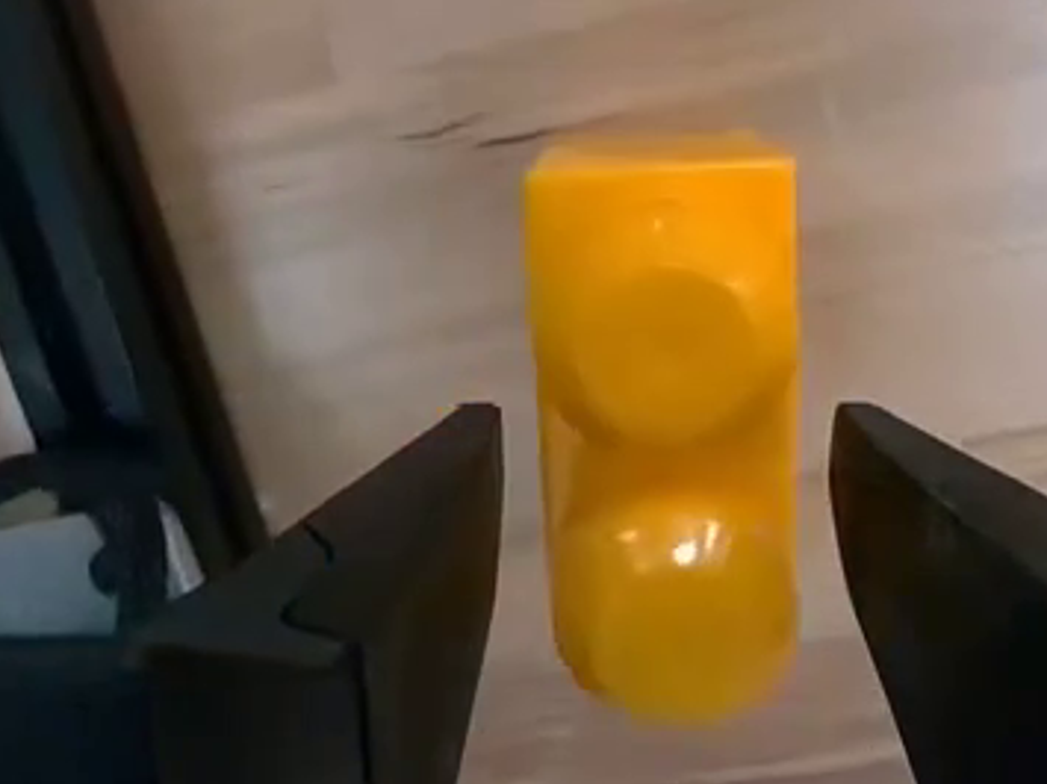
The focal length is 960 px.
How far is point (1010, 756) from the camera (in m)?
0.071
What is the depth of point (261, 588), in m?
0.064
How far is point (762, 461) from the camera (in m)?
0.102
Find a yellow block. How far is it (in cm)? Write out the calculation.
Pixel: (659, 440)
Edge pixels: (541, 432), (798, 426)
Span in the image = √((798 - 541)² + (432 - 426)²) = 257 px
Actual span ≈ 2.8 cm
Depth = focal length × actual span / span in the image = 960 × 2.8 / 257 = 10.5 cm
